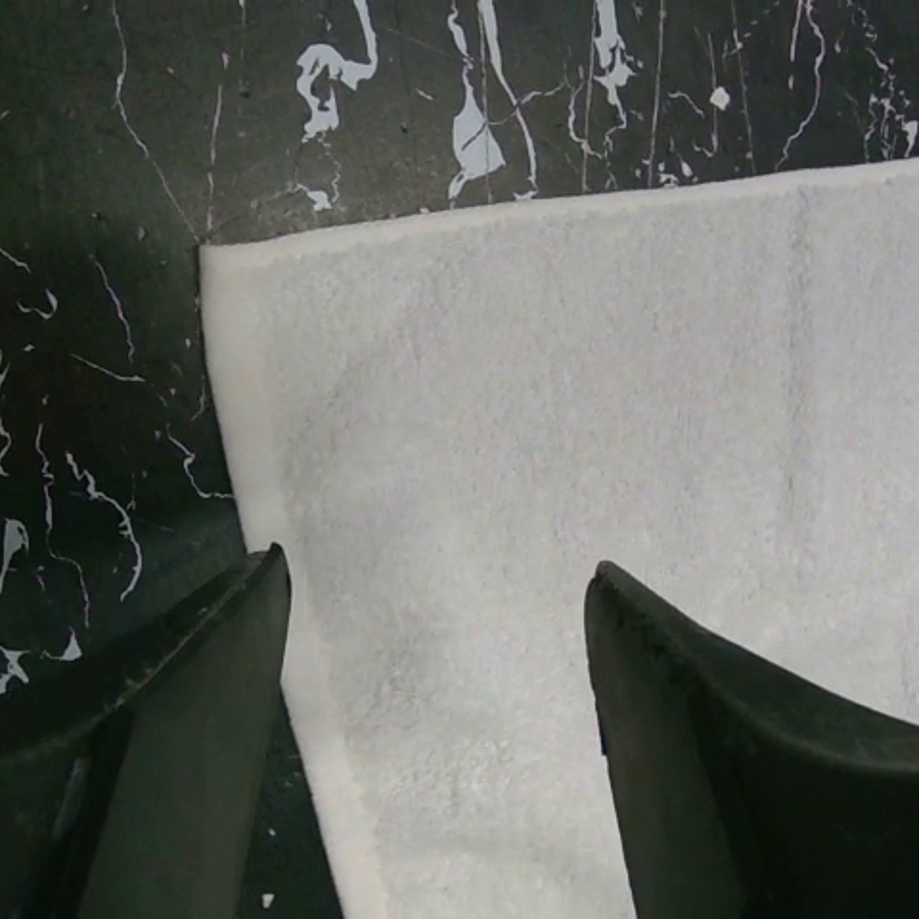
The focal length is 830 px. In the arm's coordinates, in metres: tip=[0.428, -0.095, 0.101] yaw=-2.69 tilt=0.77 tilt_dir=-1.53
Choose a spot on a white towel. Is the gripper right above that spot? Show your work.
White towel: at (866, 393)
Where the gripper would land: (326, 484)
Gap right in the picture ≈ 0.188 m
Gap up in the picture ≈ 0.019 m
Picture right, in the arm's axes = (cos(yaw), sin(yaw)) = (cos(-2.69), sin(-2.69)) = (-0.900, -0.436)
Picture up, in the arm's axes = (-sin(yaw), cos(yaw)) = (0.436, -0.900)
Move = gap right * picture right + gap up * picture up = 0.188 * (-0.900, -0.436) + 0.019 * (0.436, -0.900) = (-0.161, -0.099) m
Target = tip + move = (0.428, -0.095) + (-0.161, -0.099) = (0.267, -0.194) m
Distance to move = sqrt((-0.161)^2 + (-0.099)^2) = 0.189 m
Lined up (within 0.02 m)? 0.189 >= 0.02, so no
